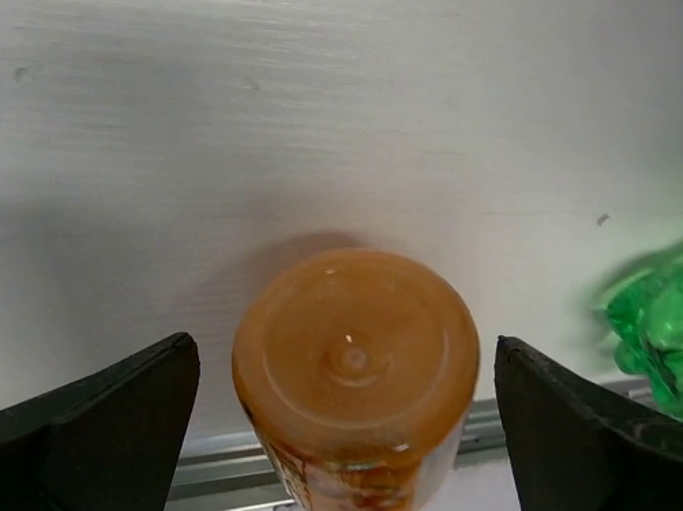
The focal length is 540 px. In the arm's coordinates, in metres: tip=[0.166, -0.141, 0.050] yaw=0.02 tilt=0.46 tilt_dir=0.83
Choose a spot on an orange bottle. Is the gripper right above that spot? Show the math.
Orange bottle: at (356, 364)
Where the gripper would land: (344, 347)
Offset right in the picture ≈ -0.001 m
Offset up in the picture ≈ 0.005 m (as if seen from straight overhead; perspective puts the point's pixel below the landing spot)
Picture right, in the arm's axes = (cos(yaw), sin(yaw)) = (cos(0.02), sin(0.02)) = (1.000, 0.020)
Picture up, in the arm's axes = (-sin(yaw), cos(yaw)) = (-0.020, 1.000)
Move = offset right × picture right + offset up × picture up = -0.001 × (1.000, 0.020) + 0.005 × (-0.020, 1.000) = (-0.001, 0.005) m
Goal = tip + move = (0.166, -0.141) + (-0.001, 0.005) = (0.165, -0.136) m
Distance to move = √((-0.001)² + 0.005²) = 0.005 m
Lined up (within 0.02 m)? 0.005 < 0.02, so yes
